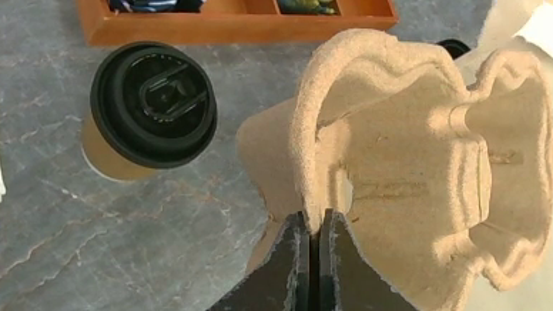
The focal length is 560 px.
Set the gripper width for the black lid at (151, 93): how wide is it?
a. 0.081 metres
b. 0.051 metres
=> a. 0.081 metres
